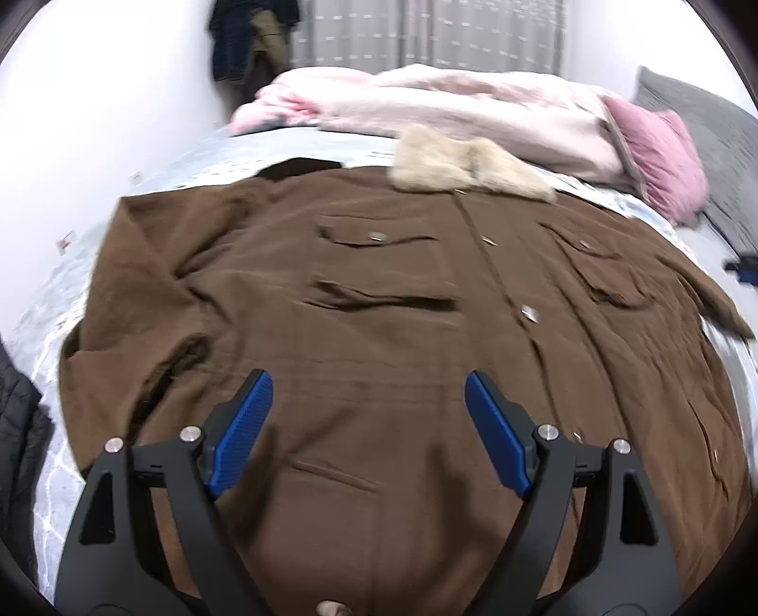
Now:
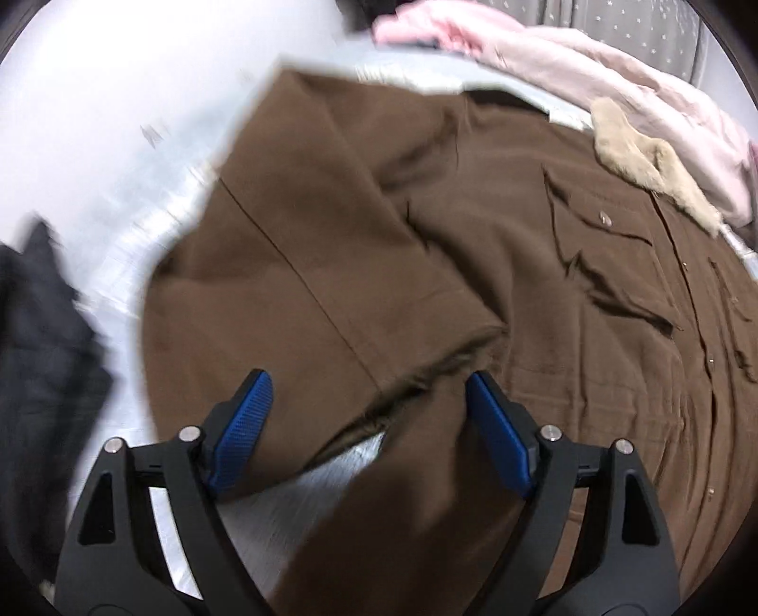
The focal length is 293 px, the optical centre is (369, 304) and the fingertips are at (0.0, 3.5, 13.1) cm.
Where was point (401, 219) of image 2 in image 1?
[187, 290]
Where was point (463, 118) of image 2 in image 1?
[256, 197]
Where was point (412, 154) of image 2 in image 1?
[210, 240]
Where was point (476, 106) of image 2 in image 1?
[273, 182]
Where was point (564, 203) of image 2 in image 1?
[327, 238]
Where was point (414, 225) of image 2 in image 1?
[195, 292]
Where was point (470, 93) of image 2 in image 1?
[262, 173]
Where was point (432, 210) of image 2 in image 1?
[202, 281]
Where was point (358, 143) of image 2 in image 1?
[170, 244]
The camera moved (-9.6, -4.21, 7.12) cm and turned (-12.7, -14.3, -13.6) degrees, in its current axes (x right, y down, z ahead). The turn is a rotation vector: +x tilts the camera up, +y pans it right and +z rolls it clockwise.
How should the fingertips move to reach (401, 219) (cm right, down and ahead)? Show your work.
Same point in image 1: (187, 290)
Lens distortion: too large to triangulate
Depth ≈ 13.6 cm
Right of the camera ≈ 1.5 cm
Down from the camera ≈ -4.1 cm
From the fingertips = (right, down, depth) − fingertips = (1.5, -4.1, 13.6) − (0.0, 3.5, 13.1) = (1.5, -7.6, 0.5) cm
Between the fingers? no
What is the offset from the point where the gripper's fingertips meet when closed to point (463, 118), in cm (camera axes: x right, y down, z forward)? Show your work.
Same point in image 1: (256, 197)
Lens distortion: too large to triangulate
Depth ≈ 19.0 cm
Right of the camera ≈ 7.5 cm
Down from the camera ≈ -14.8 cm
From the fingertips = (right, down, depth) − fingertips = (7.5, -14.8, 19.0) − (0.0, 3.5, 13.1) = (7.5, -18.3, 5.9) cm
Between the fingers? no
